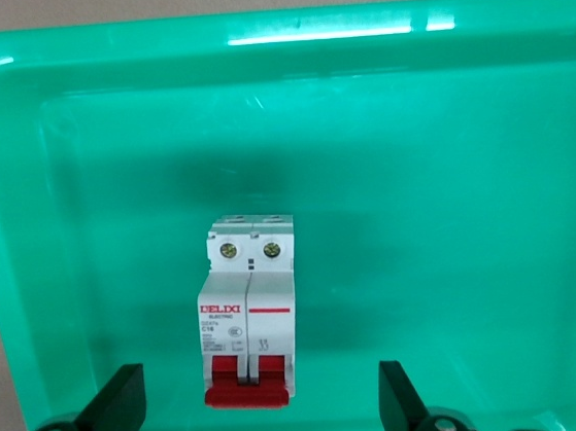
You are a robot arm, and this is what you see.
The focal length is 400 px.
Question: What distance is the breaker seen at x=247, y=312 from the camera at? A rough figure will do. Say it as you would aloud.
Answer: fifteen centimetres

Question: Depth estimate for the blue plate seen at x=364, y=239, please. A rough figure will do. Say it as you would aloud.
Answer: no blue plate in view

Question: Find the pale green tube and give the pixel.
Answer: not visible

